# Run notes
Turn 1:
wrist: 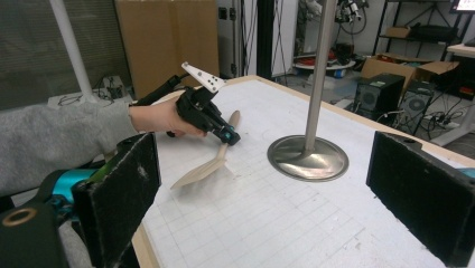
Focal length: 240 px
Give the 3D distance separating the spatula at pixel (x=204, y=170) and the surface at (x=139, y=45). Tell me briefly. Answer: I'd say 1.86 m.
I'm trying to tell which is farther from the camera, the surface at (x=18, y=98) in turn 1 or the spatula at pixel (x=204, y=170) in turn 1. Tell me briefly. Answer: The surface at (x=18, y=98) in turn 1, by depth.
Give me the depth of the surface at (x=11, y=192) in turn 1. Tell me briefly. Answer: The depth is 0.36 m.
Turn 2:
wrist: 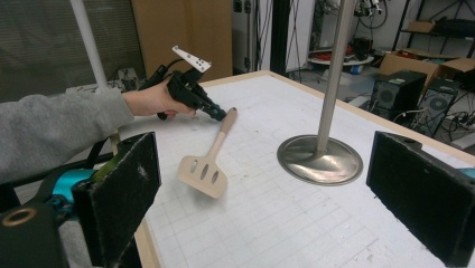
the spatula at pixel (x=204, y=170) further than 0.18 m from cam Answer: Yes.
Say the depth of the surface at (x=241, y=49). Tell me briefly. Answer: The camera is 2.50 m from the surface at (x=241, y=49).
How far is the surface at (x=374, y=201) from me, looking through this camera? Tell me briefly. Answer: It's about 0.35 m away.
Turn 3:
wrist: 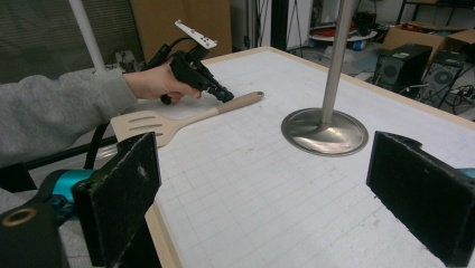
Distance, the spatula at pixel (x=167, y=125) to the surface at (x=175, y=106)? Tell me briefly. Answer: About 0.08 m.
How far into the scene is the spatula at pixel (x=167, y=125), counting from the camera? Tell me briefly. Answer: I'd say 0.47 m.
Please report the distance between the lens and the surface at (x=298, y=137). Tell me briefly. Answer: 0.41 m or so.
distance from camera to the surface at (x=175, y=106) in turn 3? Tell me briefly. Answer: It's about 0.54 m away.
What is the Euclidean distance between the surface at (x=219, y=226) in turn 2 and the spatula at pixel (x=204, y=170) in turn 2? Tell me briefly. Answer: That's roughly 0.08 m.
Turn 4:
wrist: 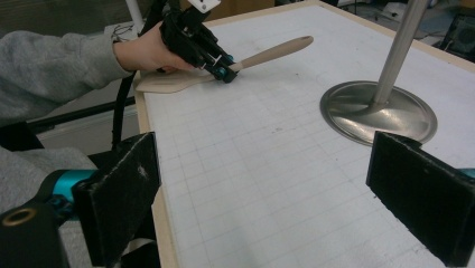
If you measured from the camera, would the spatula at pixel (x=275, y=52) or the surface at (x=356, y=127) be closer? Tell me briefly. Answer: The surface at (x=356, y=127), by the look of it.
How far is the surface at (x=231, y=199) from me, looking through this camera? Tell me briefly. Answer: About 0.26 m from the camera.
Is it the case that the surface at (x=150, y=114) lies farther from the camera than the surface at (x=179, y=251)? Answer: Yes.
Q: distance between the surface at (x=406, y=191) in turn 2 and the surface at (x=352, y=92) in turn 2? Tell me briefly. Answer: approx 2.77 m
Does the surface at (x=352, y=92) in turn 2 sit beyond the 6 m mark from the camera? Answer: No.
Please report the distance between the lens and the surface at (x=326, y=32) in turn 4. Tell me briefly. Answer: Depth: 0.55 m.
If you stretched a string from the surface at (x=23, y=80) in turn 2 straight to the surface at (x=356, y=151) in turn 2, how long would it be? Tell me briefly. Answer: Around 3.10 m.
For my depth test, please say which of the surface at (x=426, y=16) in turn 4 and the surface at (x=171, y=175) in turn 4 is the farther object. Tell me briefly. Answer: The surface at (x=426, y=16) in turn 4, by depth.
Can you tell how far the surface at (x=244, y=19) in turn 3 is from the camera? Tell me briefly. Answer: 2.33 m from the camera.
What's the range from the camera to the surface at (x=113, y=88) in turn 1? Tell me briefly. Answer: 2.26 m.
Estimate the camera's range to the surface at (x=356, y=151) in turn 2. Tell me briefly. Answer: Depth: 0.45 m.
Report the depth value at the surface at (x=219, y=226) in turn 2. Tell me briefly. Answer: About 0.32 m.
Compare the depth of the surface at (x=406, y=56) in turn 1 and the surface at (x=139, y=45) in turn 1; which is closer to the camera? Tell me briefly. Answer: It looks like the surface at (x=139, y=45) in turn 1 is nearer.
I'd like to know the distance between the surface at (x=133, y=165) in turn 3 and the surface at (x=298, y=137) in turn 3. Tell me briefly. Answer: That's roughly 0.36 m.
